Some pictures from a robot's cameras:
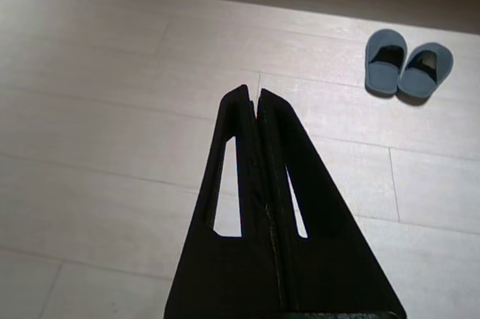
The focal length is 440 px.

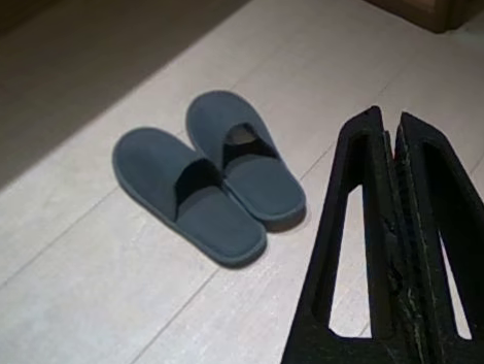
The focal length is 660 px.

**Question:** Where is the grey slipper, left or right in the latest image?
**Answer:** Left.

